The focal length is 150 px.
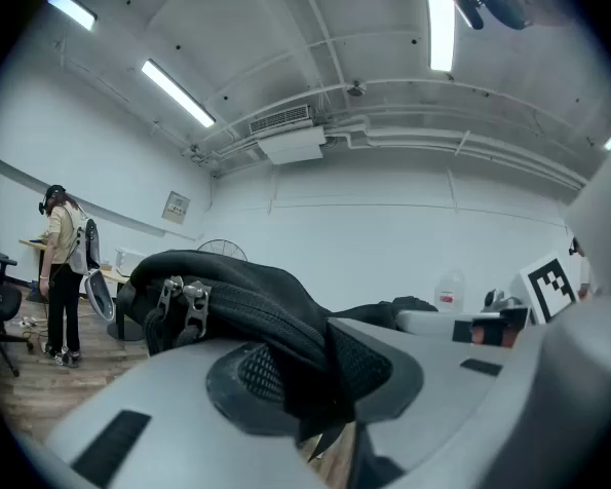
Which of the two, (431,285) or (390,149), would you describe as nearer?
(431,285)

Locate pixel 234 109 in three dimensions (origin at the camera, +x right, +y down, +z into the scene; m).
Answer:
(-1.185, -2.219, 1.946)

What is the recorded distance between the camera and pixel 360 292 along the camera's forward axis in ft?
5.616

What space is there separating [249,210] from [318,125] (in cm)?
180.1

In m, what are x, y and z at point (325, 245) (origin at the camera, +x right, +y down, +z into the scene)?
(0.255, 0.007, 2.014)

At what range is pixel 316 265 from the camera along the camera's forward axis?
1991mm

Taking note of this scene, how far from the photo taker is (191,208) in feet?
9.640

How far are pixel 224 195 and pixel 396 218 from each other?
10.899ft

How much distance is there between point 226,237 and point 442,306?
3.433 metres

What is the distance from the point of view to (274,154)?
2.242m

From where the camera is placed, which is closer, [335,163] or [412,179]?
[412,179]

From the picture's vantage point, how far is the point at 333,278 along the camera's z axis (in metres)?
1.870

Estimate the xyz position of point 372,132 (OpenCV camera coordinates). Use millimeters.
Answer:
(776, -1324, 1492)

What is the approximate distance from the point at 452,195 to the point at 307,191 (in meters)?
2.062

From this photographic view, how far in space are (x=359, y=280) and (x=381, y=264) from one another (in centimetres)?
32.0

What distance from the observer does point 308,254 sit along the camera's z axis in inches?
81.49

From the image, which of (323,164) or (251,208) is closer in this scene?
(323,164)

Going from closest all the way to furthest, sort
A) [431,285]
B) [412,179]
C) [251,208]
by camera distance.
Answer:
[431,285]
[412,179]
[251,208]

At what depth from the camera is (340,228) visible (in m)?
1.987

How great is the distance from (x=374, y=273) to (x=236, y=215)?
254.5 centimetres

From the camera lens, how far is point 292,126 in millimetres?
1757

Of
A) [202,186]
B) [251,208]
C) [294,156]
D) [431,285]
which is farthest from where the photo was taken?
[202,186]

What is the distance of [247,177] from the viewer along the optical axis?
2.966 meters
